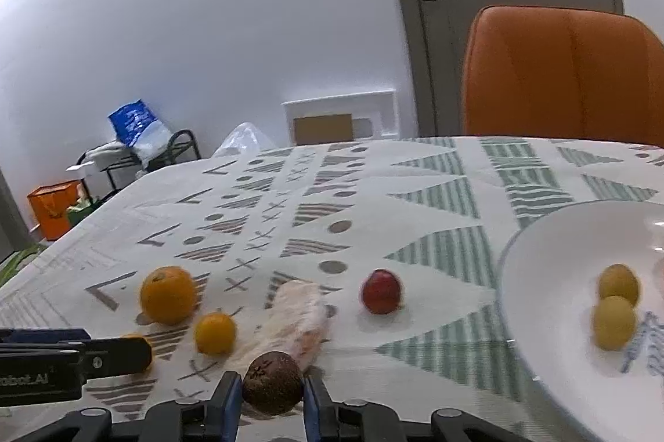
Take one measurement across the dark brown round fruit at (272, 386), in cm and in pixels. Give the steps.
Real size: about 2.1 cm
Edges: (272, 351), (272, 415)
Size in the image = 415 - 351 = 64 px
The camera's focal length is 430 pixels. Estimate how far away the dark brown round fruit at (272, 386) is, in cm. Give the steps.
Distance from the camera = focal length * real size / size in the image = 430 * 2.1 / 64 = 14.1 cm
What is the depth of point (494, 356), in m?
0.194
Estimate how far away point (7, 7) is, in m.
1.706
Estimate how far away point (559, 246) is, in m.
0.211
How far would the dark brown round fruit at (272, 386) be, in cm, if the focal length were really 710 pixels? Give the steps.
Distance from the camera = focal length * real size / size in the image = 710 * 2.1 / 64 = 23.3 cm
